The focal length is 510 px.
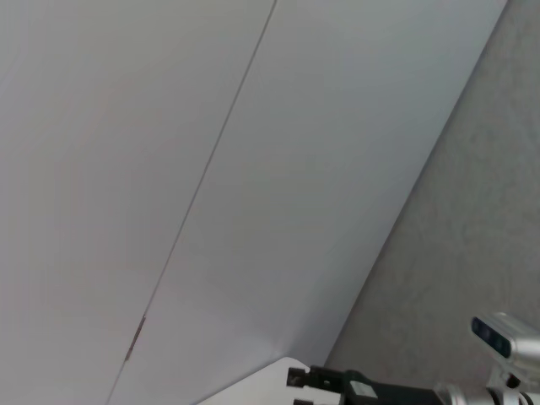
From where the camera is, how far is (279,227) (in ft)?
2.11

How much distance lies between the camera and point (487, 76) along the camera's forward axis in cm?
109.5

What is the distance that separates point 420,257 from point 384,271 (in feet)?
0.29

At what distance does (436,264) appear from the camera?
115.2 cm

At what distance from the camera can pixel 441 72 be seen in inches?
35.83

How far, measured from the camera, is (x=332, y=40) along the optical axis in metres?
0.53

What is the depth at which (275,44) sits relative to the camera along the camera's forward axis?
0.45 metres

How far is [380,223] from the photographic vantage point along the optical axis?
1.05 meters

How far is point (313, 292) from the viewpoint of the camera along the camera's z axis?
0.90m

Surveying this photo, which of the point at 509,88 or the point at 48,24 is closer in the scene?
the point at 48,24

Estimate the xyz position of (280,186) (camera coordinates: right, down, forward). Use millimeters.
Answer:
(19, -21, 591)

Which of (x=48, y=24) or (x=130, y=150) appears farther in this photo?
(x=130, y=150)

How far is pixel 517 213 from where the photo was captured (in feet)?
3.53

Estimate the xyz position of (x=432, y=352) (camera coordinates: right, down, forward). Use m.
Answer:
(0.377, 0.331, 1.163)

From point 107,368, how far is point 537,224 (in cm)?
92.0

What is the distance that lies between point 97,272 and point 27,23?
197 mm

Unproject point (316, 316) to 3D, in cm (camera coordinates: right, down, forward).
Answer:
(10.0, 21.5, 98.7)

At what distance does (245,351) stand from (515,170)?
0.70 meters

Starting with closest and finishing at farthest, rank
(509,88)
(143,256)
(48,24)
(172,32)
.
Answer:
(48,24) < (172,32) < (143,256) < (509,88)

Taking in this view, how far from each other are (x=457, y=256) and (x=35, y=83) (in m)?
1.02

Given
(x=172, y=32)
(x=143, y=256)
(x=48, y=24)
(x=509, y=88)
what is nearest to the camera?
(x=48, y=24)

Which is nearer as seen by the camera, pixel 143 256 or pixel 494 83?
pixel 143 256

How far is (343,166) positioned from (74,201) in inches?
17.93
